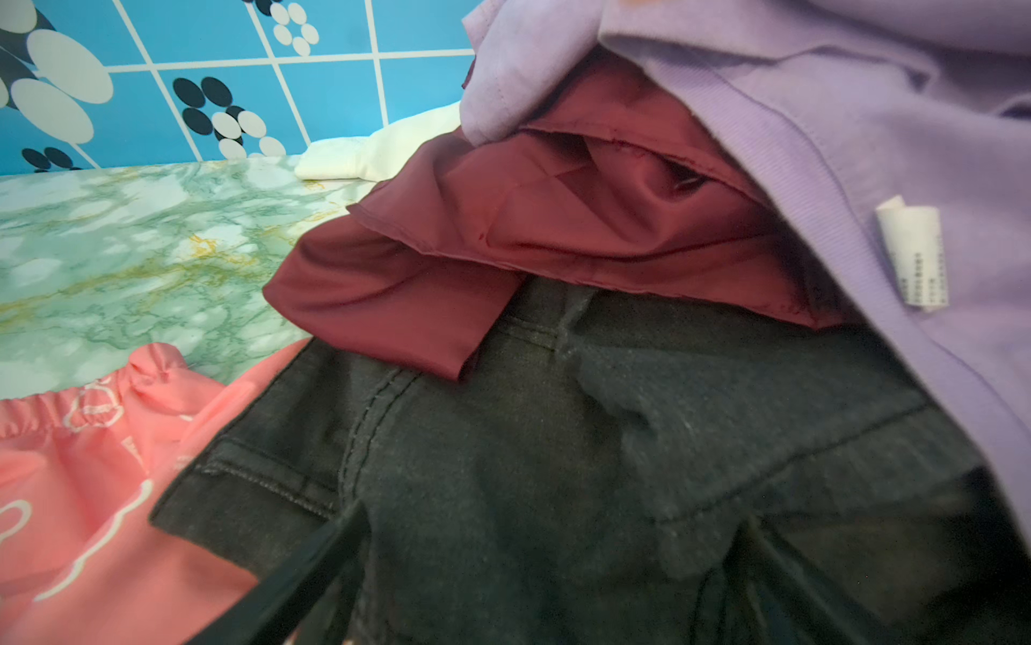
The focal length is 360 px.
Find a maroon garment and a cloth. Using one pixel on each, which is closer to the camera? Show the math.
Maroon garment: at (610, 198), depth ≈ 13.0 cm
Cloth: at (854, 113), depth ≈ 9.5 cm
Comparison: 9.5 < 13.0
Answer: cloth
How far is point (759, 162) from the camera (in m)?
0.102
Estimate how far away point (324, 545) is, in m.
0.074
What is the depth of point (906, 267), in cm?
9.1
